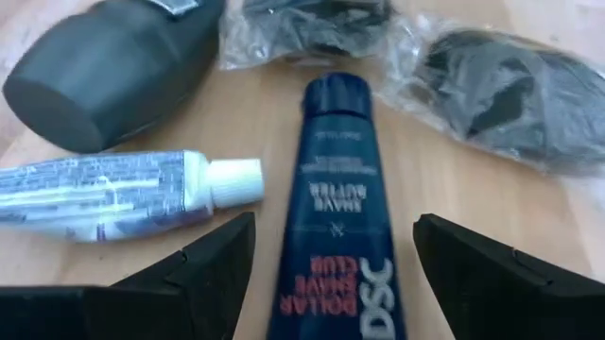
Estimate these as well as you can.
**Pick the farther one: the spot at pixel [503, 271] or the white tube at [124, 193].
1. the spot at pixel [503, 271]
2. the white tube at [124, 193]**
2

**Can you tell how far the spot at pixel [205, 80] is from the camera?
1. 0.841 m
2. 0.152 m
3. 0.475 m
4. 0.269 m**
2

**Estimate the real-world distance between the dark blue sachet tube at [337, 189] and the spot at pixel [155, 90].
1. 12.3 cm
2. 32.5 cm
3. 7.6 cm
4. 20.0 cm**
3

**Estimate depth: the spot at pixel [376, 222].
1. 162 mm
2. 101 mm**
2

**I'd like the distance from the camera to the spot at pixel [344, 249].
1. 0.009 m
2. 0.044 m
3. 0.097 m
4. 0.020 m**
3

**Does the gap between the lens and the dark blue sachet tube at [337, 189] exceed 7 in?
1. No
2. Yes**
1

